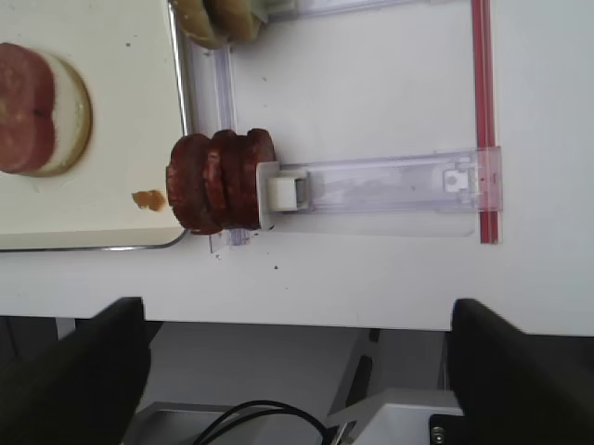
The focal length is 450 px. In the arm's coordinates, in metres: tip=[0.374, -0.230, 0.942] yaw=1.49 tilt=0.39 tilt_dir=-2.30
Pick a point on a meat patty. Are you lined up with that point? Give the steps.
Meat patty: pixel (28, 90)
Spot straight below the gripper: (386, 220)
Gap right in the image ≈ -0.242 m
Gap up in the image ≈ 0.084 m
Image right, in the arm's axes = (cos(yaw), sin(yaw)) = (cos(1.49), sin(1.49)) = (0.081, 0.997)
Image up, in the arm's axes = (-sin(yaw), cos(yaw)) = (-0.997, 0.081)
Move = gap right × image right + gap up × image up = -0.242 × (0.081, 0.997) + 0.084 × (-0.997, 0.081) = (-0.103, -0.234) m
New position = tip + move = (0.374, -0.230) + (-0.103, -0.234) = (0.271, -0.464) m
Length of the move = √((-0.103)² + (-0.234)²) = 0.256 m
Lined up (within 0.02 m)? 0.256 ≥ 0.02, so no
